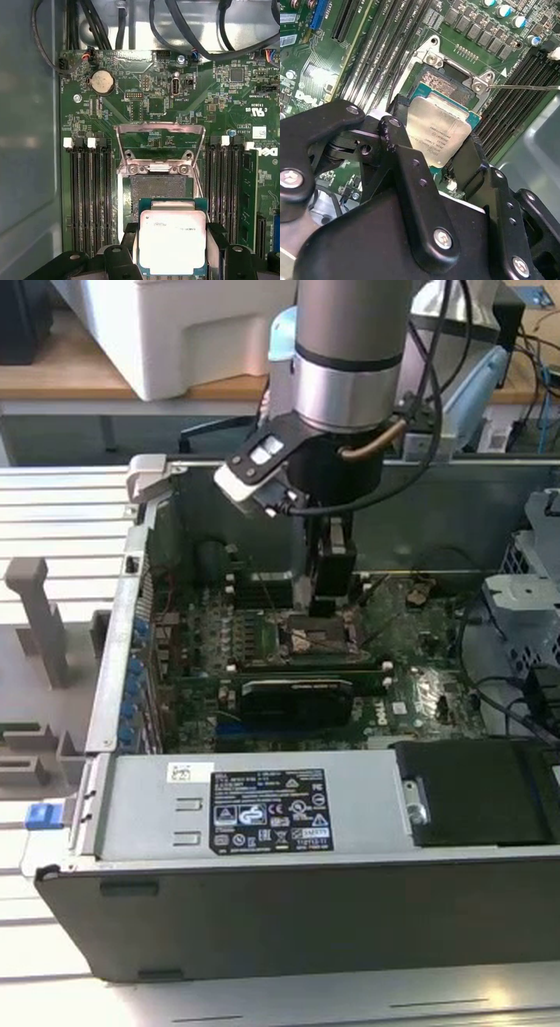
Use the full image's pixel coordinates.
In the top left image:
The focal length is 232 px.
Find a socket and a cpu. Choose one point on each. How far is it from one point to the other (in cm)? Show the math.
Socket: at (159, 189), depth: about 21.4 cm
Cpu: at (172, 242), depth: about 14.8 cm
Offset across the image: about 2.3 cm
Depth offset = 21.4 - 14.8 = 6.6 cm
Total distance = sqrt(offset across the image^2 + depth offset^2) = sqrt(2.3^2 + 6.6^2) = 7.0 cm
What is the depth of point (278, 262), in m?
0.101
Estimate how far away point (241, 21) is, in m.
0.223
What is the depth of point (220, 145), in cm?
20.4
